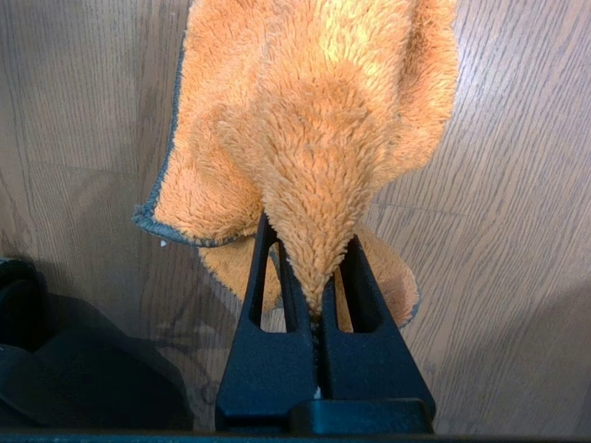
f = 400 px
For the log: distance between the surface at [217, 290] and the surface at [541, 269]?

39.4cm.

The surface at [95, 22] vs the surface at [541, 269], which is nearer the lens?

The surface at [95, 22].

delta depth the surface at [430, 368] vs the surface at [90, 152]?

11.1cm.

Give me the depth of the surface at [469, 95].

41.5cm.

